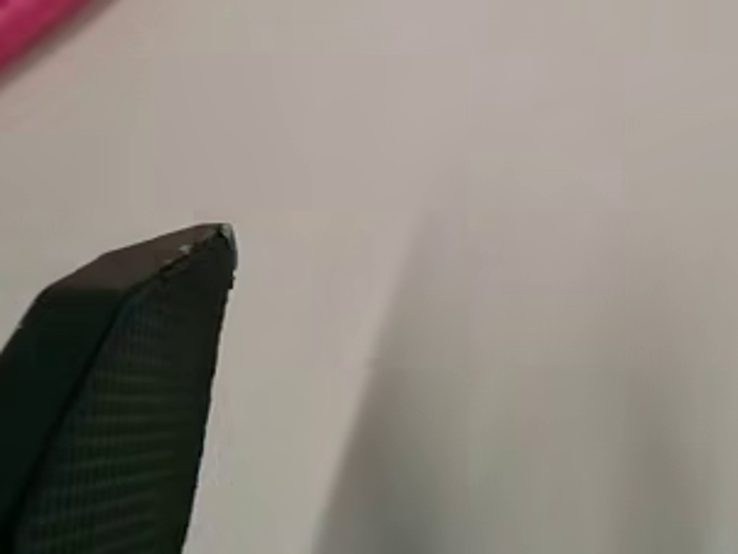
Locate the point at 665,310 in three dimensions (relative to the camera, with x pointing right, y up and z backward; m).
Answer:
(0.044, -0.005, -0.139)

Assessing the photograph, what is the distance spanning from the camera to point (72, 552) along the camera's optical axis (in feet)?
0.219

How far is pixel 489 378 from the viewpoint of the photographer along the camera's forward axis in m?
0.140

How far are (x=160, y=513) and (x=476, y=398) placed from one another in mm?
65

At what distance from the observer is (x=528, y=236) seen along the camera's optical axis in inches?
5.93

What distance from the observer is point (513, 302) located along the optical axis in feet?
0.477

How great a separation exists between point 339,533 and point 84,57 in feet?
0.359

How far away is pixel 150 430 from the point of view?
8.0cm

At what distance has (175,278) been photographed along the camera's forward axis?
87 mm

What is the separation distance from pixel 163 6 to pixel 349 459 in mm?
105

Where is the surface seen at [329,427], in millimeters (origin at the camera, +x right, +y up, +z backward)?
(-5, -21, -141)

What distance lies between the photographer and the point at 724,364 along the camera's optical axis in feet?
0.437

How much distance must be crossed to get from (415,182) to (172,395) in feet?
0.270

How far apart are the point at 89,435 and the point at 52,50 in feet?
0.471

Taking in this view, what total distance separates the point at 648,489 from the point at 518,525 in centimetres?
1.8

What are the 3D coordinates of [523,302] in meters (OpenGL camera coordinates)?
(0.023, -0.004, -0.145)

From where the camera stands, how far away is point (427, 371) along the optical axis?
0.142 m

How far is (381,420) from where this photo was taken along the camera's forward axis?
14.0 cm
